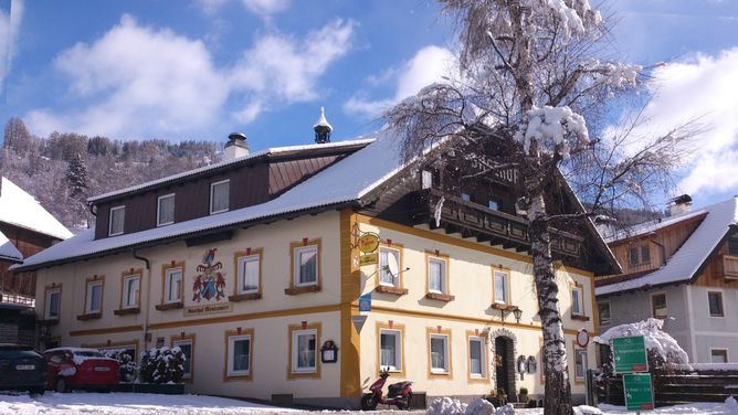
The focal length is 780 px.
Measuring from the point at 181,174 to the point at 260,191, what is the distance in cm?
471

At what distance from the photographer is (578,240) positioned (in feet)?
85.5

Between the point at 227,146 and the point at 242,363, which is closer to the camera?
the point at 242,363

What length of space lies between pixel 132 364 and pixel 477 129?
15.9 metres

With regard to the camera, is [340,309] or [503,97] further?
[340,309]

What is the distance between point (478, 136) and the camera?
16.6 metres

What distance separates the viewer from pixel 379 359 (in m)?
22.8

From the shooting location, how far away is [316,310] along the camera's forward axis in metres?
22.9

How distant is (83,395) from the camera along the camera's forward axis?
20266mm

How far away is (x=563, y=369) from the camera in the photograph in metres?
15.3

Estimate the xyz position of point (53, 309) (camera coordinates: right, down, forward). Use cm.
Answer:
(-1291, 418, 3209)

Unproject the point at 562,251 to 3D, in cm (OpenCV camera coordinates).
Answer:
(761, 171, 3078)

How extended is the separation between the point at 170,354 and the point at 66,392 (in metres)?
3.37

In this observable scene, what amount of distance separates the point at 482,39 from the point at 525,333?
1512cm

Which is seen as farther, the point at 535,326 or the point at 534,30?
the point at 535,326

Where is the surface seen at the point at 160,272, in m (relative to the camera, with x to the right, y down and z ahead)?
(-7.42, 2.30, 27.94)

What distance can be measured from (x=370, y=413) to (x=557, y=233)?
616cm

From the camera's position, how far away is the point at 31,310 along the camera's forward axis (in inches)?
1292

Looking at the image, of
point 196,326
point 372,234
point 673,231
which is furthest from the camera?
point 673,231

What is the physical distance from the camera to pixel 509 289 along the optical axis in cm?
2884

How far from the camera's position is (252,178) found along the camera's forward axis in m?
26.7

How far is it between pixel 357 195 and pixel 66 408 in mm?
9479

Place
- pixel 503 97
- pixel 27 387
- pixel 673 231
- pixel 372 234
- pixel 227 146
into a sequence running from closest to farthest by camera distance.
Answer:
1. pixel 503 97
2. pixel 27 387
3. pixel 372 234
4. pixel 227 146
5. pixel 673 231
